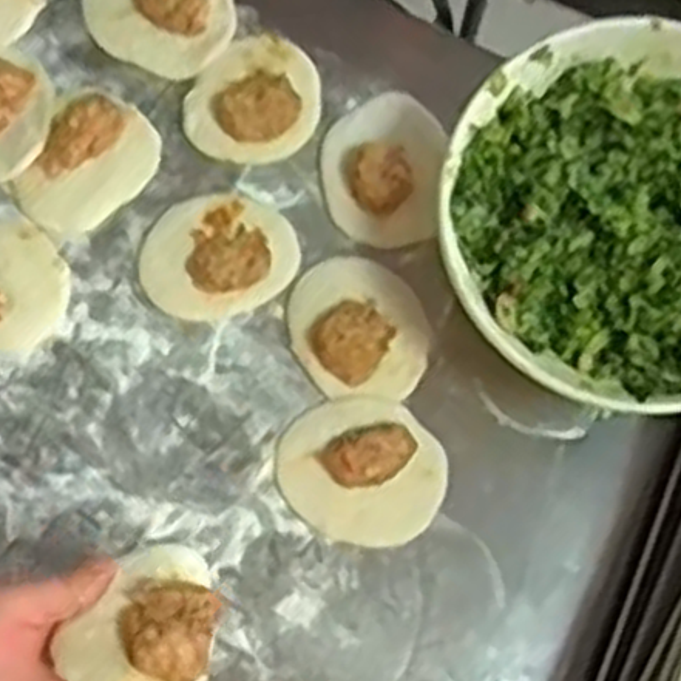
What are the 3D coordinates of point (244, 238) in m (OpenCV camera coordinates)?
(-0.060, -0.061, 0.682)

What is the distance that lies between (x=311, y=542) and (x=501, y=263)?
7.71 inches

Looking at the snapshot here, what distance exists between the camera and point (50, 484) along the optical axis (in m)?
0.643

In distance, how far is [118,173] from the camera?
0.691 metres

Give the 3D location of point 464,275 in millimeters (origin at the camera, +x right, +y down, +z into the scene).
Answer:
(67, -34, 620)

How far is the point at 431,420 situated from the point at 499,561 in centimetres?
9.5

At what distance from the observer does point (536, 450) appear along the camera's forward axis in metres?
0.686

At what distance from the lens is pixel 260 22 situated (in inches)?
29.20

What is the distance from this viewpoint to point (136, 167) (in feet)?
2.275

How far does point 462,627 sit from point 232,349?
219mm

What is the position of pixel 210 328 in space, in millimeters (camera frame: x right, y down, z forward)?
(-81, -7, 680)

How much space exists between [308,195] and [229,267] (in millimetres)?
81

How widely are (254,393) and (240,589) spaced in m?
0.120

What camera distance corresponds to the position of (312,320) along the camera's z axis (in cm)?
68.3

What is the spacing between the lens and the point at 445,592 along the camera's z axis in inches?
25.65

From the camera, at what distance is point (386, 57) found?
2.413 feet

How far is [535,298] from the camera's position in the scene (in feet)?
2.066

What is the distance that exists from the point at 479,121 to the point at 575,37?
0.077 metres

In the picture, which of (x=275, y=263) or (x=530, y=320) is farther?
(x=275, y=263)
